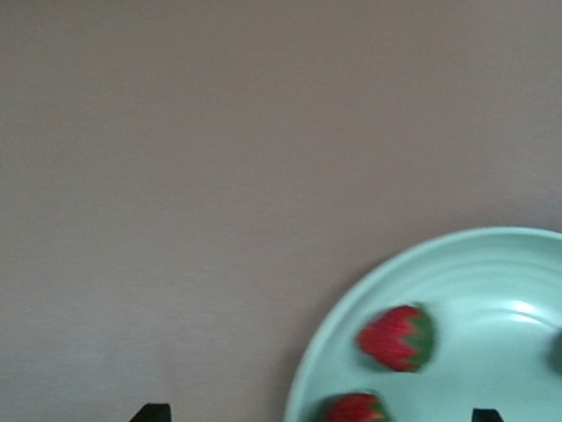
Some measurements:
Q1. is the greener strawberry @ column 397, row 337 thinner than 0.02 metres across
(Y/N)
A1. N

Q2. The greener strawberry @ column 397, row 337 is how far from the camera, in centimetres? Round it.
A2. 22 centimetres

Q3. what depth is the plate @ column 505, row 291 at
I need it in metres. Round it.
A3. 0.25 metres

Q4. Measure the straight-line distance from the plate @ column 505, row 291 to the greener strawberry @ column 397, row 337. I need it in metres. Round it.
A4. 0.06 metres

